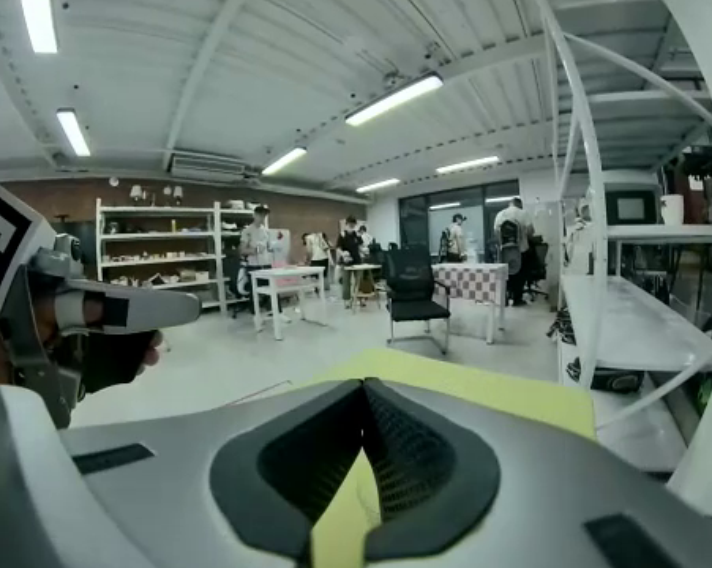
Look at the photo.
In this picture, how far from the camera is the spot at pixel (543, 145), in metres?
3.28 meters.
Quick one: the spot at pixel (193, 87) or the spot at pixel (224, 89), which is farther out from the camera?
The spot at pixel (224, 89).
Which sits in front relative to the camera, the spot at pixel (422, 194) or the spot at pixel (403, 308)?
The spot at pixel (403, 308).
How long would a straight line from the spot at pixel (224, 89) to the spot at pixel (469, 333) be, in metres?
3.86 meters.
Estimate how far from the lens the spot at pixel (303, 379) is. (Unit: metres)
1.85 meters.
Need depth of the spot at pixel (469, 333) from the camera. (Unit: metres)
2.42 meters.
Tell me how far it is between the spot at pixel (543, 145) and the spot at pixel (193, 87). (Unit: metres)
5.39 meters.
